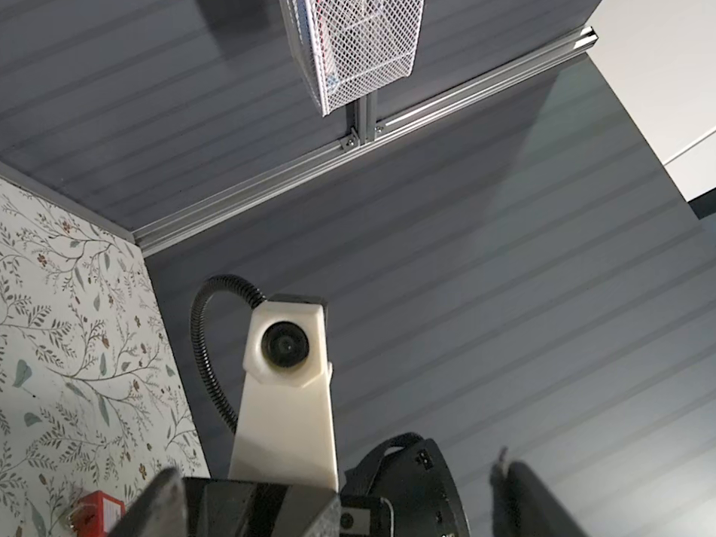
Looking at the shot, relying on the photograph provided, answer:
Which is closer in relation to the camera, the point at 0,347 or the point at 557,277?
the point at 0,347

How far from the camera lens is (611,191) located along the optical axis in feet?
3.06

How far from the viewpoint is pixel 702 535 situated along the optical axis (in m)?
0.85

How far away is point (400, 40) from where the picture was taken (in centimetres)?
46.2

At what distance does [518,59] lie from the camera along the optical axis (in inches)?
37.35

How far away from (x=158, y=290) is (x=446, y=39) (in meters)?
0.64

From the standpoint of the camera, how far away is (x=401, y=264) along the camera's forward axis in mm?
922

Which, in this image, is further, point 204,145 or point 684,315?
point 684,315

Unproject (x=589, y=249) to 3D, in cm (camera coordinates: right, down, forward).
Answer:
(41.0, -3.7, 91.8)

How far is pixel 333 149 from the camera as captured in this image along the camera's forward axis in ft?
3.06

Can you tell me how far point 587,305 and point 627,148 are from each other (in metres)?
0.29

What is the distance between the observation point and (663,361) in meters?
0.89

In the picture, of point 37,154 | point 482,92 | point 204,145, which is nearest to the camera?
point 37,154

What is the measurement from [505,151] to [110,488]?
0.79 metres

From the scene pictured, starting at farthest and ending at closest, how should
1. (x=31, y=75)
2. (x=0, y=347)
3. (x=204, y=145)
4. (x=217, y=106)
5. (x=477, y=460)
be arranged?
(x=477, y=460) → (x=204, y=145) → (x=217, y=106) → (x=31, y=75) → (x=0, y=347)

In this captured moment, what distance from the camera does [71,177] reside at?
2.200 feet

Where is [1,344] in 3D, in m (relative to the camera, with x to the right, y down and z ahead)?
(-0.316, 0.060, 0.448)

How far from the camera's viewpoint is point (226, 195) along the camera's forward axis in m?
0.92

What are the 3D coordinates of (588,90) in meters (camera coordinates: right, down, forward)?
(0.444, -0.325, 0.962)

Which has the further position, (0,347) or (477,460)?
(477,460)

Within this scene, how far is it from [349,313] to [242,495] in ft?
2.30

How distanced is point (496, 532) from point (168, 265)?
0.91 m

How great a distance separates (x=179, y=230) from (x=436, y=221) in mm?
471
